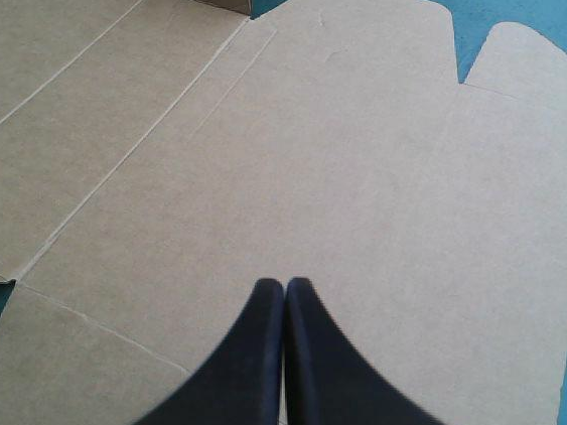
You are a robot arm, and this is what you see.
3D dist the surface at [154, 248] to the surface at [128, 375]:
7cm.
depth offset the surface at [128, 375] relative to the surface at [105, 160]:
-8cm.
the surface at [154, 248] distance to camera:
30cm.
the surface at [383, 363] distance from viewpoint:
26cm.
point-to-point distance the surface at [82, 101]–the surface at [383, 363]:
28cm.
